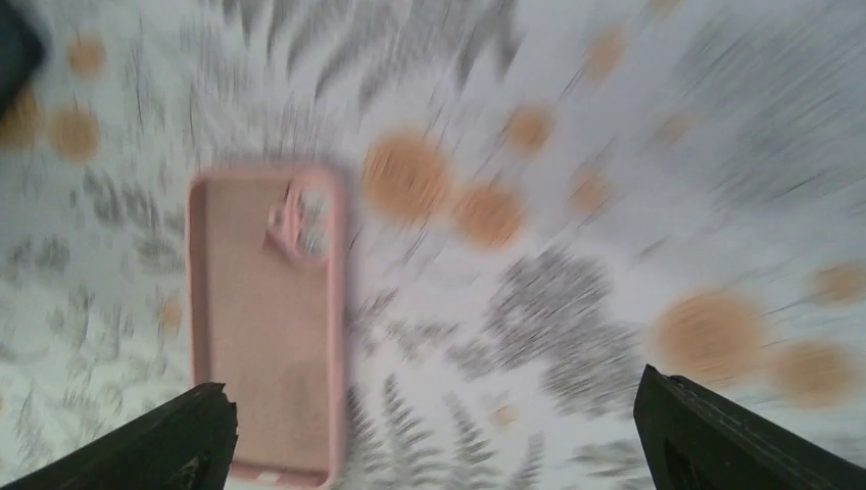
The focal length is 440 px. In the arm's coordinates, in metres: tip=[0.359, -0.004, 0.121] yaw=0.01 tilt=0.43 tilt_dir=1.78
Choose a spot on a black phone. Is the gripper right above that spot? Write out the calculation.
Black phone: pixel (22, 48)
Where the gripper would land: (468, 317)
Error right in the image ≈ -0.216 m
Error up in the image ≈ 0.133 m
Image right, in the arm's axes = (cos(yaw), sin(yaw)) = (cos(0.01), sin(0.01)) = (1.000, 0.010)
Image up, in the arm's axes = (-sin(yaw), cos(yaw)) = (-0.010, 1.000)
Move = error right · image right + error up · image up = -0.216 · (1.000, 0.010) + 0.133 · (-0.010, 1.000) = (-0.217, 0.131) m
Goal = tip + move = (0.359, -0.004) + (-0.217, 0.131) = (0.142, 0.127) m
Distance to move = √((-0.217)² + 0.131²) = 0.253 m
Lined up (within 0.02 m)? 0.253 ≥ 0.02, so no
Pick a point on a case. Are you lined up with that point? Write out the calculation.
Case: pixel (266, 278)
Where the gripper would land: (468, 317)
Error right in the image ≈ -0.097 m
Error up in the image ≈ 0.019 m
Image right, in the arm's axes = (cos(yaw), sin(yaw)) = (cos(0.01), sin(0.01)) = (1.000, 0.010)
Image up, in the arm's axes = (-sin(yaw), cos(yaw)) = (-0.010, 1.000)
Move = error right · image right + error up · image up = -0.097 · (1.000, 0.010) + 0.019 · (-0.010, 1.000) = (-0.097, 0.018) m
Goal = tip + move = (0.359, -0.004) + (-0.097, 0.018) = (0.262, 0.014) m
Distance to move = √((-0.097)² + 0.018²) = 0.099 m
Lined up (within 0.02 m)? 0.099 ≥ 0.02, so no
